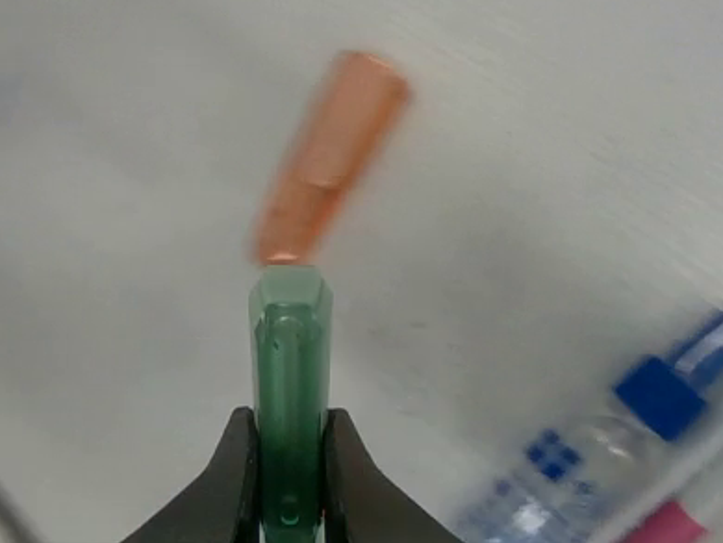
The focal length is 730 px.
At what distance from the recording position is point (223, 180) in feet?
0.998

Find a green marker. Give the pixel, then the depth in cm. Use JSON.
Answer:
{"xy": [290, 349], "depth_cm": 11.7}

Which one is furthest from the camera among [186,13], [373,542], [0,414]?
[0,414]

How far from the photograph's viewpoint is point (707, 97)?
242mm

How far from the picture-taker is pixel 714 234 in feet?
0.778

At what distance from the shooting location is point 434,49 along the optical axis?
0.276 m

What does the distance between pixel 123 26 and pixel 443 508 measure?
9.84 inches

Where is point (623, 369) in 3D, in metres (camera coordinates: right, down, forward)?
(0.085, 0.032, 0.243)

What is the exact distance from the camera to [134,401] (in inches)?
12.28

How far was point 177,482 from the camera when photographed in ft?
0.985

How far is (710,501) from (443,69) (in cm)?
17.0

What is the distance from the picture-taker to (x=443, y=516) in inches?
10.20

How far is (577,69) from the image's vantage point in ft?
0.842

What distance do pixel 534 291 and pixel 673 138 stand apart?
0.065 m

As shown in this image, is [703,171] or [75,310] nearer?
[703,171]

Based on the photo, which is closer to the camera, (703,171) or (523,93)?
(703,171)

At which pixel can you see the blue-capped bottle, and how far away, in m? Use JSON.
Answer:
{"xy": [579, 467], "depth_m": 0.243}

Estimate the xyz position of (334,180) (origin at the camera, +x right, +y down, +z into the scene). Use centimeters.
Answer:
(-1.0, -3.3, 27.3)

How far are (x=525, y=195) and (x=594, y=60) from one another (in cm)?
5.0
